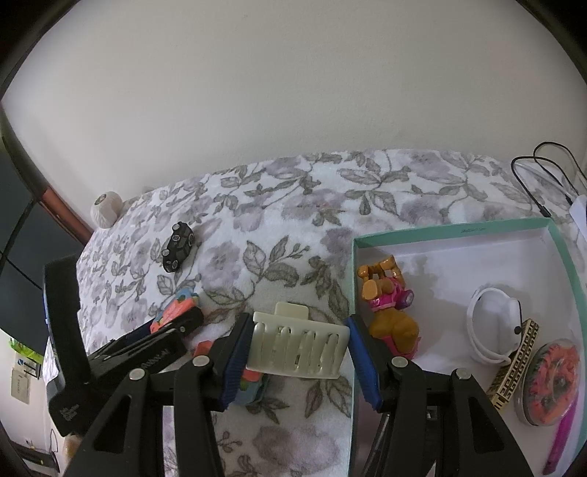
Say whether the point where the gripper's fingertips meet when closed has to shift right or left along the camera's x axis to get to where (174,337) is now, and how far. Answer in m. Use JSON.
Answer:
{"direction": "left", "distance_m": 0.089}

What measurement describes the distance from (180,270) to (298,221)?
0.171 meters

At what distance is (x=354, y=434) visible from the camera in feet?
0.353

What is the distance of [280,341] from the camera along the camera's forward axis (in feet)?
0.328

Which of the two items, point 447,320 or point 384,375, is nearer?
point 384,375

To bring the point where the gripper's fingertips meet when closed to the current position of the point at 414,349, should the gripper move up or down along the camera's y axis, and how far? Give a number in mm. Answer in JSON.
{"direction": "down", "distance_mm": 21}

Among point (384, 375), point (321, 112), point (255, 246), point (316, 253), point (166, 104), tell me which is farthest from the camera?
point (166, 104)

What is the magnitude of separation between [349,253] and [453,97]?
0.949 feet

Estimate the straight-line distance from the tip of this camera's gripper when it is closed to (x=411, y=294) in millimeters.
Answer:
84

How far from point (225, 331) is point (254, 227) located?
129mm

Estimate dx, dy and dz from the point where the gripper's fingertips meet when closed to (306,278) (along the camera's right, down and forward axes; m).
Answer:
(0.007, -0.018, 0.082)

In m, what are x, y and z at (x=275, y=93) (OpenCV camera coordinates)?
(-0.034, -0.257, 0.282)

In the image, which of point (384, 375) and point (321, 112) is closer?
point (384, 375)

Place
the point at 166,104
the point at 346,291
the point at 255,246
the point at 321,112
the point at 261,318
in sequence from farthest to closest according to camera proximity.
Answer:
the point at 166,104
the point at 321,112
the point at 255,246
the point at 346,291
the point at 261,318

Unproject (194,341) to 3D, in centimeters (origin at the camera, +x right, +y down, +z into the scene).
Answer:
(-10.9, 8.7, 20.9)

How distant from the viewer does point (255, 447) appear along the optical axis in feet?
0.443

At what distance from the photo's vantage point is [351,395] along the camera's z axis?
0.143m

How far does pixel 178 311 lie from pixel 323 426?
0.554ft

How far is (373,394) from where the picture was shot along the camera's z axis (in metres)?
0.066

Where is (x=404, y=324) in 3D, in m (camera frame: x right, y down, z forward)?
(0.064, 0.039, 0.120)

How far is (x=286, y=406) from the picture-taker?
15.1 centimetres

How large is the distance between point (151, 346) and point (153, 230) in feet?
1.062

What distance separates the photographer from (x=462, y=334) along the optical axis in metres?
0.135

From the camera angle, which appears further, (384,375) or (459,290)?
(459,290)

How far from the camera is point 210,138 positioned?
0.377 meters

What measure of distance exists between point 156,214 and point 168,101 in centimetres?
24.1

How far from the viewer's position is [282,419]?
0.478ft
